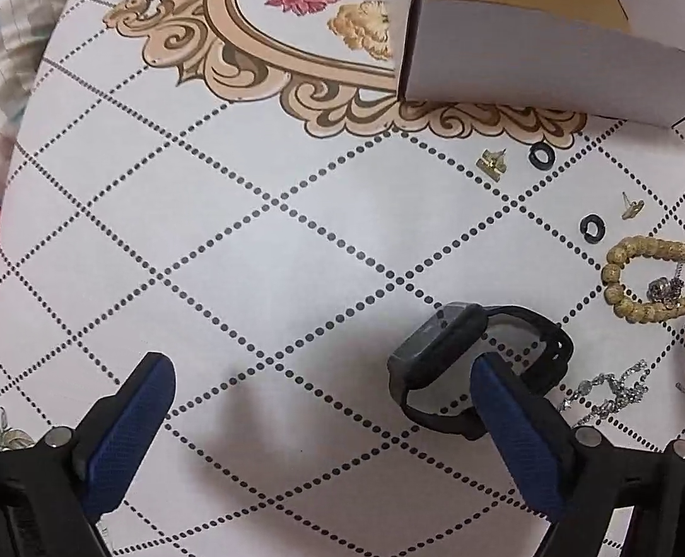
In camera coordinates, the spot at pixel 312,30 has a depth of 0.17 m.
In camera coordinates, the spot at pixel 232,24 has a depth of 0.17 m.
In camera coordinates, the spot at pixel 361,170 has a depth of 0.16 m.
